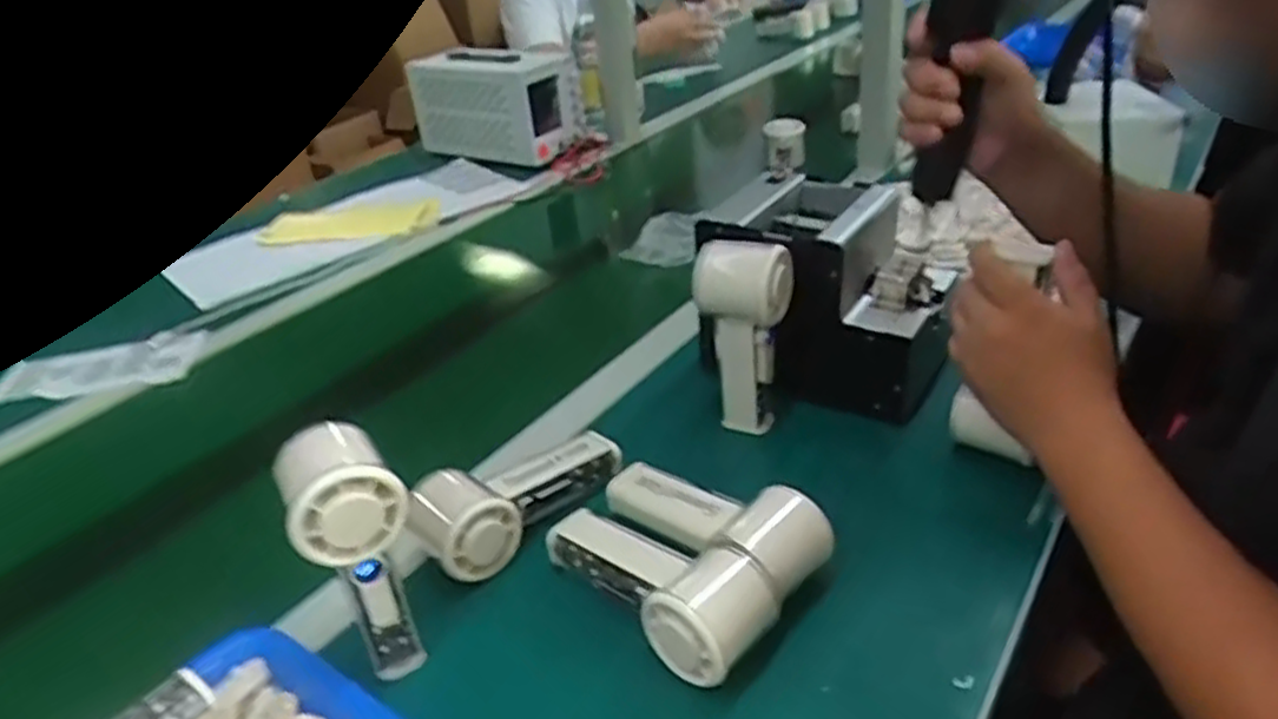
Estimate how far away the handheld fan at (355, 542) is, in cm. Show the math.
Edges: (283, 442), (426, 657)
Physical span ≈ 14.5 cm
Span in pixels = √((426 − 283)² + (657 − 442)²) = 258 px
Focal length ≈ 840 px
Depth = focal length × physical span / span in pixels = 840 × 14.5 / 258 = 47.2 cm
